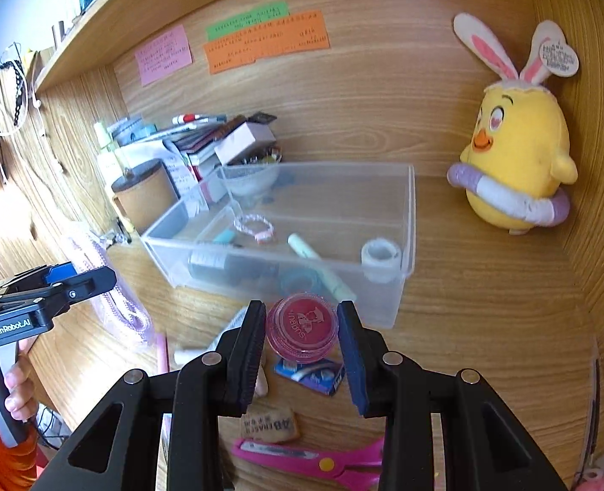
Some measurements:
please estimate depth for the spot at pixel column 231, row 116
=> Around 41.4 cm.
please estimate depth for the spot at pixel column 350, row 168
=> Around 28.6 cm.
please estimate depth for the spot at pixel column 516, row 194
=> Around 18.2 cm.
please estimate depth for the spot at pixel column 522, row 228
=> Around 21.5 cm.
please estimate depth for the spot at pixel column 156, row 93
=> Around 41.1 cm.
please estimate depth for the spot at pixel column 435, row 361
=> Around 16.9 cm.
